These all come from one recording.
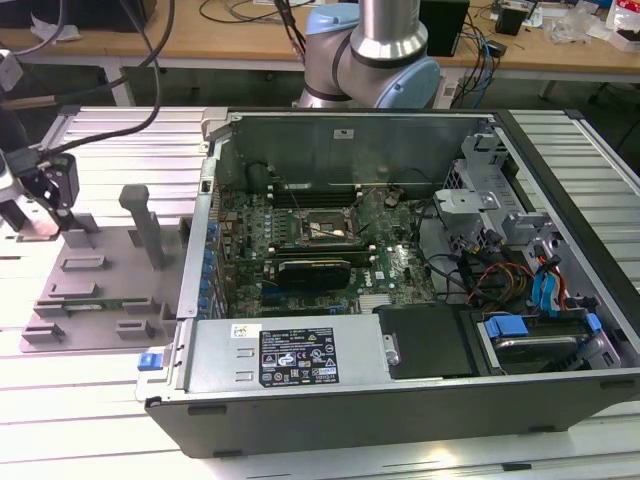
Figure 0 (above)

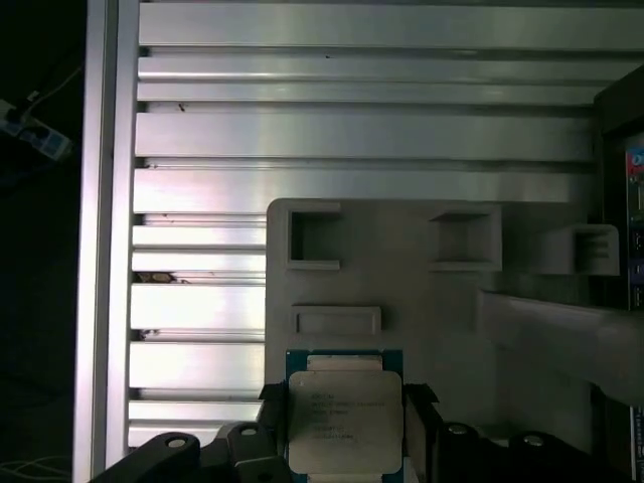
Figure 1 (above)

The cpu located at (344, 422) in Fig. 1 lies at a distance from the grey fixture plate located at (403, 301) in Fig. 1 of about 13.3 centimeters.
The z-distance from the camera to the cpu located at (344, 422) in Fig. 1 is 14.3 centimeters.
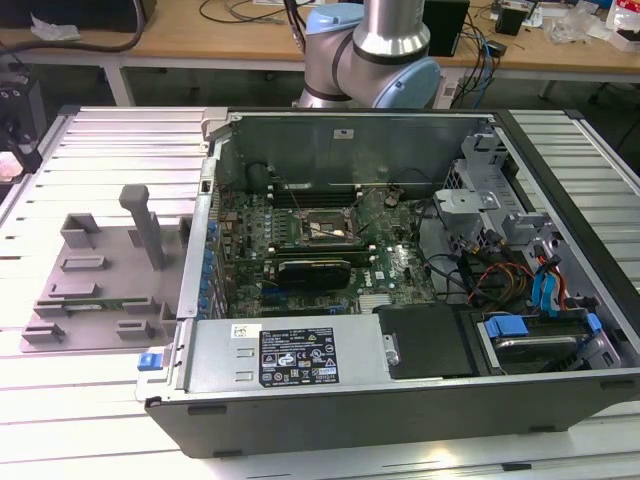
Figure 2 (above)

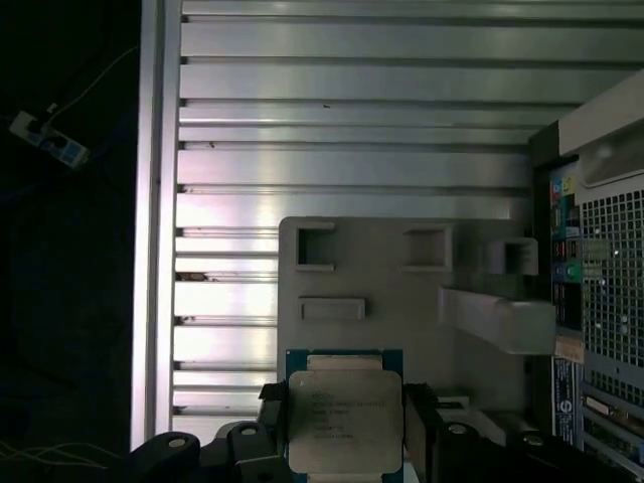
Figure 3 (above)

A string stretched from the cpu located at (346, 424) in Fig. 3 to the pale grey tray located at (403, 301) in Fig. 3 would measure 21.7 centimeters.
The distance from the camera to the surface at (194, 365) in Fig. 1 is 27.0 centimeters.
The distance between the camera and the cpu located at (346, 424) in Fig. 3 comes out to 14.3 centimeters.
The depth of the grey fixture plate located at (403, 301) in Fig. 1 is 26.5 centimeters.
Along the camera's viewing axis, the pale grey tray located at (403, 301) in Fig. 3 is 34.9 centimeters out.
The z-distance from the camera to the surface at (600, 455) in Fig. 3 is 30.6 centimeters.
